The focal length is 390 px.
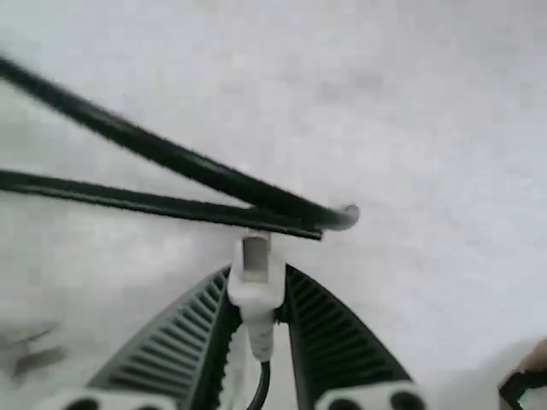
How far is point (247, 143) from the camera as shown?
0.108 metres

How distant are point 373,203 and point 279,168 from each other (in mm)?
37

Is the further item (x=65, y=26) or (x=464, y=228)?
(x=464, y=228)

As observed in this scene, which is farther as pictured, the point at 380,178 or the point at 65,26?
the point at 380,178

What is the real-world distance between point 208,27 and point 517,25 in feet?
0.280

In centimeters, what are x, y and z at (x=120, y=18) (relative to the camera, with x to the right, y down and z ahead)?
(-3.2, -4.1, 8.6)

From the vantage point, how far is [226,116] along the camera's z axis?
10.3cm

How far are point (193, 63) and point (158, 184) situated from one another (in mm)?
35

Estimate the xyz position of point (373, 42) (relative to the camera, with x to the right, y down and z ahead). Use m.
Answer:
(0.028, -0.042, 0.102)

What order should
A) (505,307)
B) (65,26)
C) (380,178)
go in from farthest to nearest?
(505,307), (380,178), (65,26)

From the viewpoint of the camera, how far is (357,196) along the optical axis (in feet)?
0.415

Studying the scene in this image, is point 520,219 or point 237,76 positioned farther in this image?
point 520,219

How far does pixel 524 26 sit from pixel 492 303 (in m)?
0.114

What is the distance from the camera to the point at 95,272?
118 mm

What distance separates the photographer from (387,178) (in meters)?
0.125

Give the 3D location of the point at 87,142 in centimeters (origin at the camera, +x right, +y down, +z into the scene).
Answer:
(-4.5, -1.5, 9.9)

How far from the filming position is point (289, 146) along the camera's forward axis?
111 millimetres

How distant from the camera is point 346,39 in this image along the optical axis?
10.0 centimetres

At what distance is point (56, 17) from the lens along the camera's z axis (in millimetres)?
84

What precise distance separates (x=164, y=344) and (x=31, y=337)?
0.207ft

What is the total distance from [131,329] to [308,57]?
0.105m

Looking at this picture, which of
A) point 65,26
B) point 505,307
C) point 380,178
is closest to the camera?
point 65,26

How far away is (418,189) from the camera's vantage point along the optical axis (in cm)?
13.0
